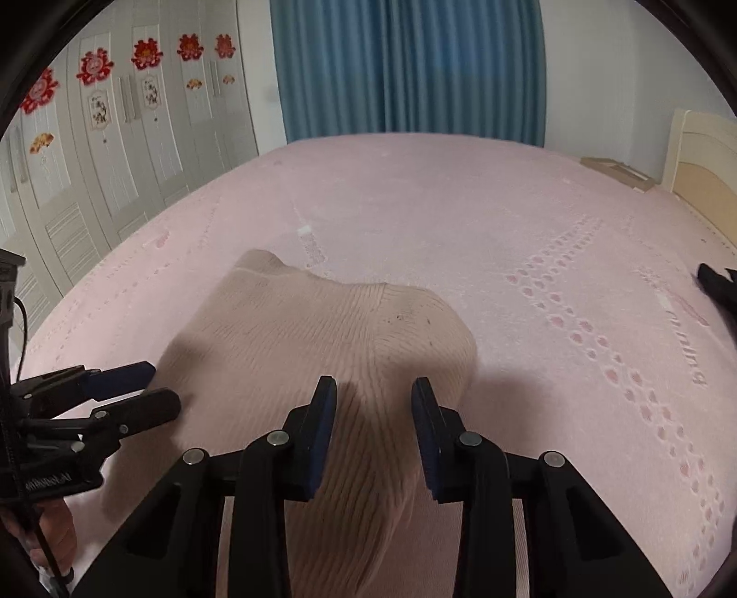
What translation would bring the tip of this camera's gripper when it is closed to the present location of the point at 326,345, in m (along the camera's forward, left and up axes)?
(0.030, 0.027, 0.019)

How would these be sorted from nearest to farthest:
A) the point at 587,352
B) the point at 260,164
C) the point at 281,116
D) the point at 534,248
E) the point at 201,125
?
the point at 587,352 < the point at 534,248 < the point at 260,164 < the point at 201,125 < the point at 281,116

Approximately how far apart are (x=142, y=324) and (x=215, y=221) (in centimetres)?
30.2

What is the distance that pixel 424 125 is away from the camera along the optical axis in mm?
1552

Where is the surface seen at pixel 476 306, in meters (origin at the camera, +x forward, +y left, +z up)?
(0.263, -0.100, 0.008)

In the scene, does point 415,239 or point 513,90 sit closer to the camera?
point 415,239

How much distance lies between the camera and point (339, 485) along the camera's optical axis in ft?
0.319

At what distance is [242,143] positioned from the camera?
6.067 feet

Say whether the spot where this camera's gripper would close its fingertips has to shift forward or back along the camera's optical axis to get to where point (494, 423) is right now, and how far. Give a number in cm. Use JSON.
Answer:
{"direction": "forward", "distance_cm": 4.6}

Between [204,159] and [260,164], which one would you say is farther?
[204,159]

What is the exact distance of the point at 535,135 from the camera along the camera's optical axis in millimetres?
1397

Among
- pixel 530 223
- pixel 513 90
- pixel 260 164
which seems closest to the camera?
pixel 530 223

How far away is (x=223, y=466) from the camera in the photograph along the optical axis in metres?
0.066

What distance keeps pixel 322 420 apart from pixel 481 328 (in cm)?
18.9

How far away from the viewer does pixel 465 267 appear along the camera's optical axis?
0.311m

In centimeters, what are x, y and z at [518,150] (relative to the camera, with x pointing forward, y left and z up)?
(92.6, -60.3, 67.8)

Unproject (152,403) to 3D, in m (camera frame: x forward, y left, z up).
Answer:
(0.111, 0.116, -0.047)

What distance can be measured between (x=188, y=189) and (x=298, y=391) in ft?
6.606

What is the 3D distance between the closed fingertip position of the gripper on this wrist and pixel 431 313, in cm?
6.5

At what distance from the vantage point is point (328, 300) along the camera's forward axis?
201 millimetres

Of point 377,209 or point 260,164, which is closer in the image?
point 377,209

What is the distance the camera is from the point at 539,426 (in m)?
0.168

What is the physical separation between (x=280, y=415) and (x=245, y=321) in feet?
0.276

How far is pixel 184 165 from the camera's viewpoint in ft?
4.596

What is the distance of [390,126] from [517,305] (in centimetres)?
186.9

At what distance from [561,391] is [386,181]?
1.742ft

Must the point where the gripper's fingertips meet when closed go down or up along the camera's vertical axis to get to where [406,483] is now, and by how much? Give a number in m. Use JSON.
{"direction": "down", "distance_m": 0.033}
